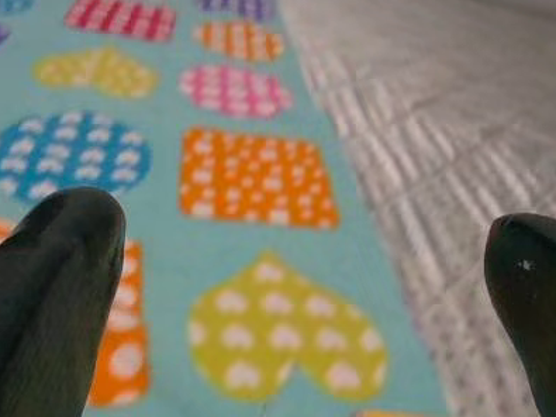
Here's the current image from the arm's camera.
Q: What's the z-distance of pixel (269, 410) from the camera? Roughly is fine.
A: 0.31 m
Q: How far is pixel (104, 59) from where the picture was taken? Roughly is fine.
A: 0.62 m
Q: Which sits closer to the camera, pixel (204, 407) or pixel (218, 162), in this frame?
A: Pixel (204, 407)
